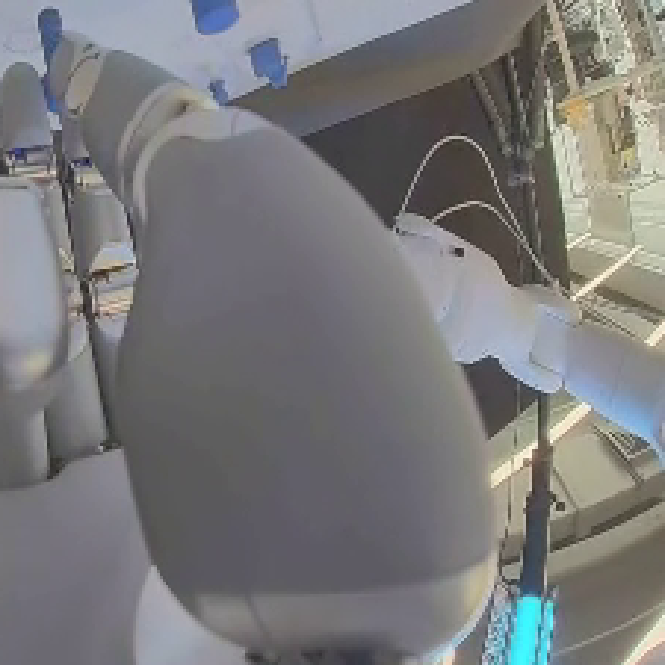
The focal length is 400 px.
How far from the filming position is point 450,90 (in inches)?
29.07

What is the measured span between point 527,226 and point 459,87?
252mm

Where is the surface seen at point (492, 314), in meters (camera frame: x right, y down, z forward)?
(0.173, -0.008, 0.436)

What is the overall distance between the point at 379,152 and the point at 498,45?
284 mm

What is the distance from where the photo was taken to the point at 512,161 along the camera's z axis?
2.493 ft

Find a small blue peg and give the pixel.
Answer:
(51, 31)

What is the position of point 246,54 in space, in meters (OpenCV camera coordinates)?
(-0.056, -0.165, 0.261)

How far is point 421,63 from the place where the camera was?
1.637ft

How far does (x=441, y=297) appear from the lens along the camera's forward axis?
37.9 cm

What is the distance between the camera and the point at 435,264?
0.379 m

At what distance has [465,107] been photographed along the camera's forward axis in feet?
2.463

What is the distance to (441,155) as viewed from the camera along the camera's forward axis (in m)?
0.779

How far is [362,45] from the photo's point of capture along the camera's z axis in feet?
1.160

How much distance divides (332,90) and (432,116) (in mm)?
340
